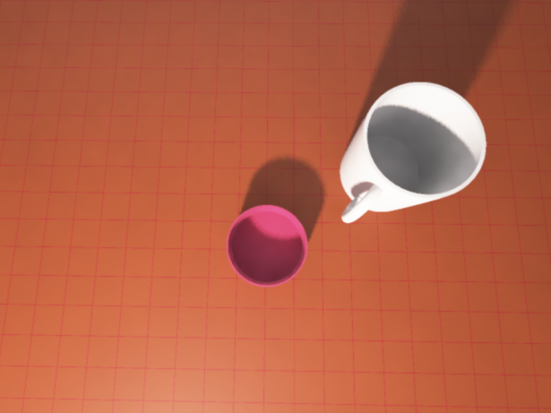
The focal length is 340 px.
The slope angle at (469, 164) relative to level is 89°.
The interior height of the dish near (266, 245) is 1.2 inches.
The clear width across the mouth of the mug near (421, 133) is 3.6 inches.
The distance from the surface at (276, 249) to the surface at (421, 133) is 7.4 inches.
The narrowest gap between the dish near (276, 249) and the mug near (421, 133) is 1.5 inches.
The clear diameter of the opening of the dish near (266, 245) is 3.0 inches.
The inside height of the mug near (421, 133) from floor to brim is 4.1 inches.
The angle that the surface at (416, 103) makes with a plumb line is 2°.
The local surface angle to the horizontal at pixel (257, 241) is 0°.
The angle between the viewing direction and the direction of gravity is 9°.
